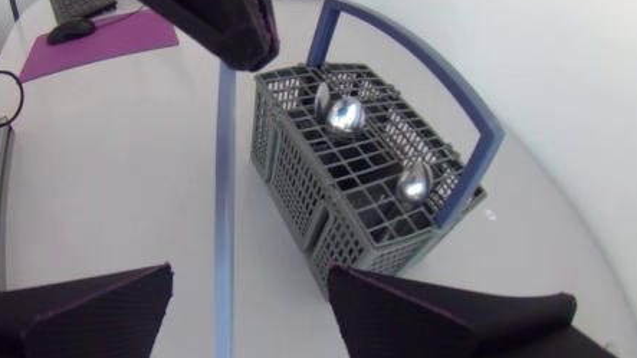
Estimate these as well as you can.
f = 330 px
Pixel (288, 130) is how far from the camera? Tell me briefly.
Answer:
28.5 cm, roughly.
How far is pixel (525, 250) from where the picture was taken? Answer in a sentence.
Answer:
I'd say 41.4 cm.
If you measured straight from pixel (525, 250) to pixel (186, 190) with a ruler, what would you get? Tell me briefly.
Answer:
roughly 48.1 cm
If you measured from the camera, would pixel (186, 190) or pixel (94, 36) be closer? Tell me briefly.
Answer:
Pixel (186, 190), I think.
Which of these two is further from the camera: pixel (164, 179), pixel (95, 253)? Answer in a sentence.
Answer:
I think pixel (164, 179).
